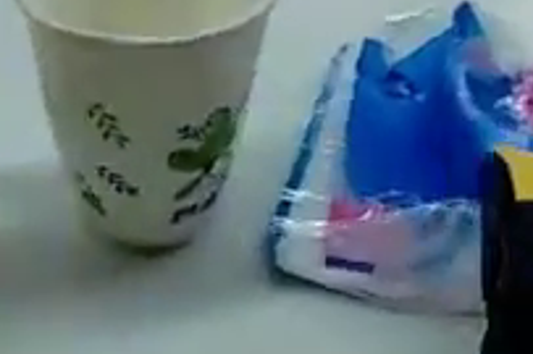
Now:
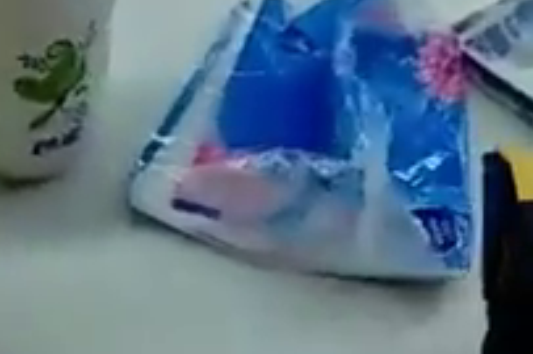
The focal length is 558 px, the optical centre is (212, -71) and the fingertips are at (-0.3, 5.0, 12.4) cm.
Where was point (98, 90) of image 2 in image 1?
[236, 152]
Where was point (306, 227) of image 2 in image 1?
[453, 271]
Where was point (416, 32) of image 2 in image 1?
[510, 71]
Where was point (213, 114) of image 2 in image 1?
[339, 165]
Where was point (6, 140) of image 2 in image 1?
[146, 211]
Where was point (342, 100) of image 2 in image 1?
[479, 145]
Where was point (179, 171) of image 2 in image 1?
[319, 227]
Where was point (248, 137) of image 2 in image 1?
[376, 186]
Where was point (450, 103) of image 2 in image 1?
out of view
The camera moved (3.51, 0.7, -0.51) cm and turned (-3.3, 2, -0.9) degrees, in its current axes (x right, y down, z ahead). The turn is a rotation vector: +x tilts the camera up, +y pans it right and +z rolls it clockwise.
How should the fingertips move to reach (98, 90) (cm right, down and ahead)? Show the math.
Match in image 1: (236, 152)
Lens distortion: significant, but it mostly cancels in the depth
Without the rotation = (236, 152) rotated by (3.3, -2, 0.9) degrees = (213, 116)
Shift in x = 213 - 98 = 115 px
Pixels from centre = 213 - 212 = 1 px
Depth = (focal length * move right - pixels from centre * move ahead) / shift = (558 * 3.51 - 1 * (-0.51)) / 115 = (1958.58 - (-0.51)) / 115 = 1959.09 / 115 = 17.0 cm
Right of the camera: about -3.6 cm
Down from the camera: about 5.1 cm
Offset = (right, down, depth) - fingertips = (-3.6, 5.1, 17.0) - (-0.3, 5.0, 12.4) = (-3.3, 0.1, 4.6) cm
Between the fingers? no
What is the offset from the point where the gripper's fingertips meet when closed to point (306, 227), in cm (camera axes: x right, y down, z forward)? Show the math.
Match in image 1: (453, 271)
Lens distortion: too large to triangulate
Estimated depth: about 13.4 cm
Right of the camera: about 2.5 cm
Down from the camera: about 8.1 cm
Offset = (right, down, depth) - fingertips = (2.5, 8.1, 13.4) - (-0.3, 5.0, 12.4) = (2.8, 3.1, 1.0) cm
Between the fingers? no
